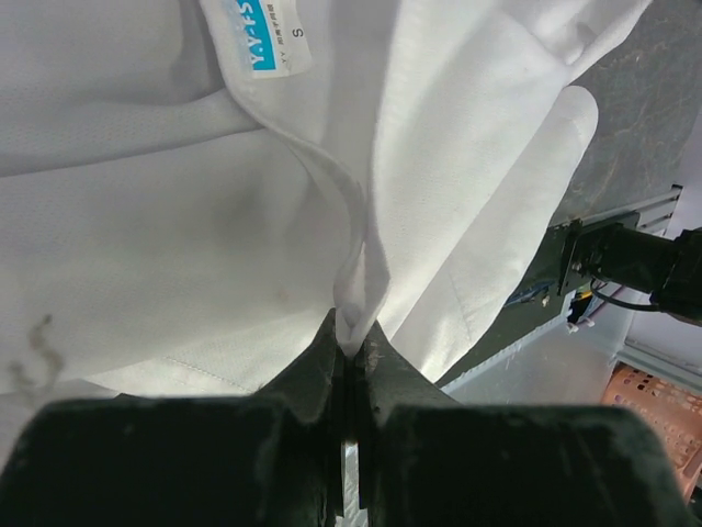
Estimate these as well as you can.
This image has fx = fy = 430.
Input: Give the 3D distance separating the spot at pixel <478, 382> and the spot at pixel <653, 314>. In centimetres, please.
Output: 54.7
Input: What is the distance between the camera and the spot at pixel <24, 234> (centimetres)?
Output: 11.8
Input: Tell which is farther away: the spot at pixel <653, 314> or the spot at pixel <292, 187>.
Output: spot at pixel <653, 314>
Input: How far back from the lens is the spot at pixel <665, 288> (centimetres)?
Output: 42.0
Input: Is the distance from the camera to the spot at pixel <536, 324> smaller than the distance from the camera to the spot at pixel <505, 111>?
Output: no
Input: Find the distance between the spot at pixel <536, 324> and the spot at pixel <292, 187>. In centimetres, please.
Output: 36.6
